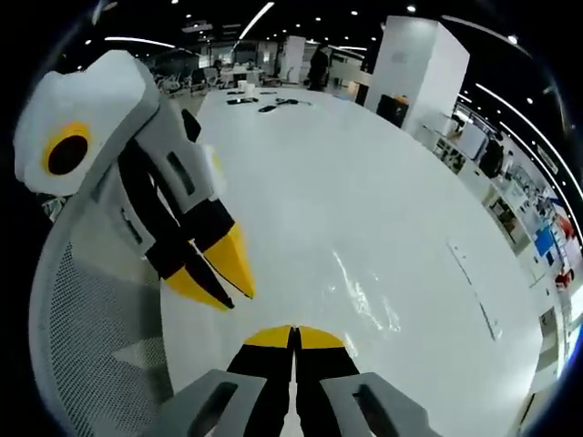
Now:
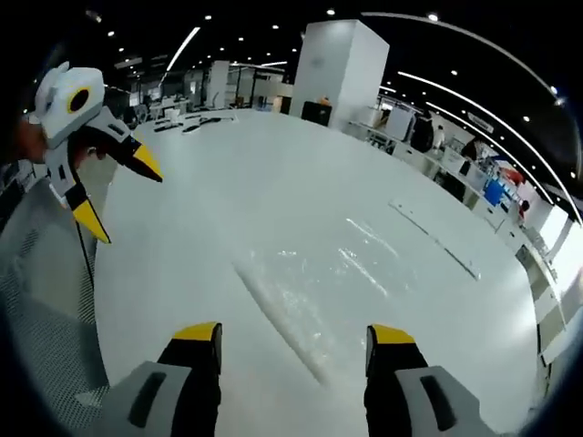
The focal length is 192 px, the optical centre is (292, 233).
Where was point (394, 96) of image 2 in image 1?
[470, 106]
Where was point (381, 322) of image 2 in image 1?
[400, 362]
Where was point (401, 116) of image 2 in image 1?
[475, 133]
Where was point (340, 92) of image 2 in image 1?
[418, 93]
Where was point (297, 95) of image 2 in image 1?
[374, 86]
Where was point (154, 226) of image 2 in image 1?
hidden
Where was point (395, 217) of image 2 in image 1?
[448, 260]
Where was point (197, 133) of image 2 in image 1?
[272, 114]
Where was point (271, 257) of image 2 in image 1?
[334, 285]
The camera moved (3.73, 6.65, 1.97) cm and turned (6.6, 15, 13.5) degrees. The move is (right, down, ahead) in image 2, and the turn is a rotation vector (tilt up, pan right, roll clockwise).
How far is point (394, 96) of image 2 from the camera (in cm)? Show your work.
In image 1: (470, 106)
Lens distortion: too large to triangulate
Depth by eye ≈ 371.0 cm
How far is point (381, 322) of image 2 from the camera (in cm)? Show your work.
In image 1: (400, 362)
Lens distortion: too large to triangulate
Depth by eye ≈ 19.3 cm
